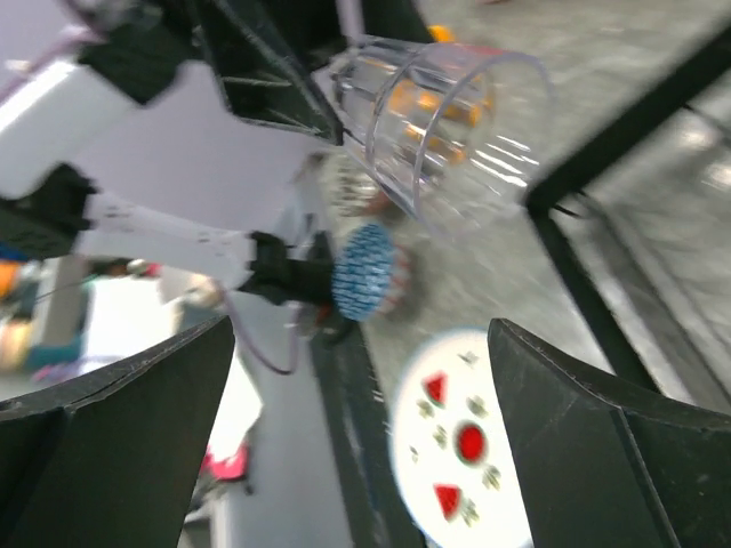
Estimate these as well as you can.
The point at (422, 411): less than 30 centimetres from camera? no
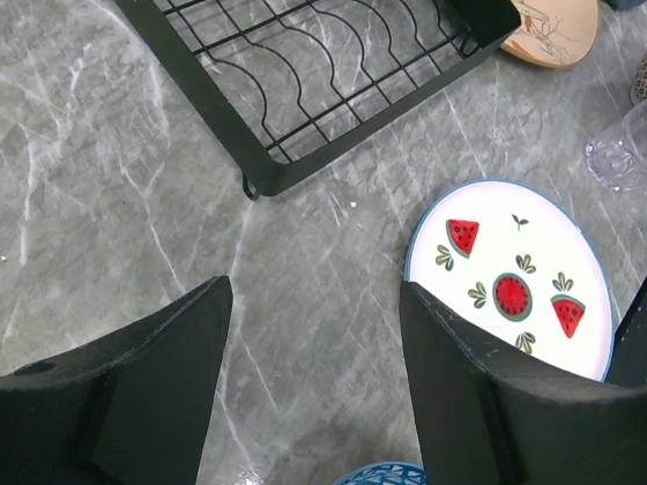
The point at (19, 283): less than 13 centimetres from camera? no
